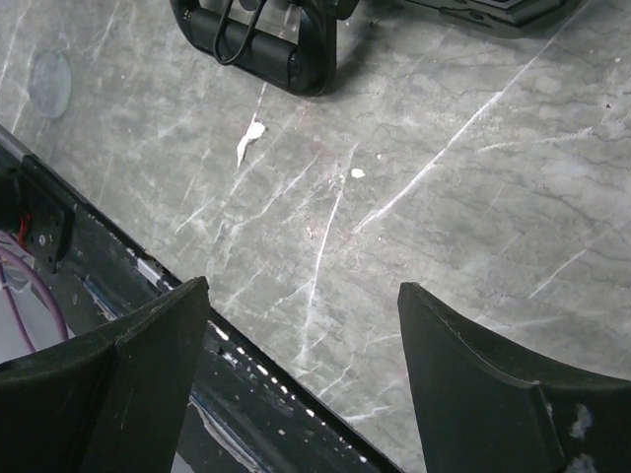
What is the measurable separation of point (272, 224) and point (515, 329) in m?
0.15

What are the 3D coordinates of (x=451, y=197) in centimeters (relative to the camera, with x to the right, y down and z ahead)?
(6.7, -1.9, 20.9)

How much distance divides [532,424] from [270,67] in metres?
0.23

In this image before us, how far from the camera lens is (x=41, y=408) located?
0.06 metres

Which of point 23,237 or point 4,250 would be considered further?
point 23,237

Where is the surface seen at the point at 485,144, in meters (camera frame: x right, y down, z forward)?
(0.079, -0.043, 0.198)

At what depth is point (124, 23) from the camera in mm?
344

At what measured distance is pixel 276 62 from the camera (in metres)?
0.24

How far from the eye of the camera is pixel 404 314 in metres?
0.14

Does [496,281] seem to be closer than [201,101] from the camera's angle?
Yes

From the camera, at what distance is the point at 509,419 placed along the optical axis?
0.200ft

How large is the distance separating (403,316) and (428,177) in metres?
0.10

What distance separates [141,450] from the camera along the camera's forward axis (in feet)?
0.31

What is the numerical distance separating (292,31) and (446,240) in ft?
0.50

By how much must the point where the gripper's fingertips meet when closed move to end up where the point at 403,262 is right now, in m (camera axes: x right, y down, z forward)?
(0.051, -0.004, 0.076)

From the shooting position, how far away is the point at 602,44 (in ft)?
0.56

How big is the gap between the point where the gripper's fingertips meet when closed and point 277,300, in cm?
12.9

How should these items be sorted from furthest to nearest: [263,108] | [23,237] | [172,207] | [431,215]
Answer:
[23,237], [172,207], [263,108], [431,215]

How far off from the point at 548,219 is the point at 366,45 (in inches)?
5.04

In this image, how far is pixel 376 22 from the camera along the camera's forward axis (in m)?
0.22

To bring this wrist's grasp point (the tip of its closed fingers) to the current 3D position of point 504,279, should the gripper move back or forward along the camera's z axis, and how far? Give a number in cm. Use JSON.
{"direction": "forward", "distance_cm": 4.9}

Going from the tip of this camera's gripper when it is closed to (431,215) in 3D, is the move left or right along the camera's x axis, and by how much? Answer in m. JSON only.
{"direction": "right", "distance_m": 0.063}

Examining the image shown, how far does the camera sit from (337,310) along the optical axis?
0.25m

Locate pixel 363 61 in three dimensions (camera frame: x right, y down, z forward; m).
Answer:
(0.026, -0.094, 0.230)

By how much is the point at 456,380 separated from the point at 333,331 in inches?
6.77

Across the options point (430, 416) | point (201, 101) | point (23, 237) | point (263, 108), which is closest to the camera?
point (430, 416)
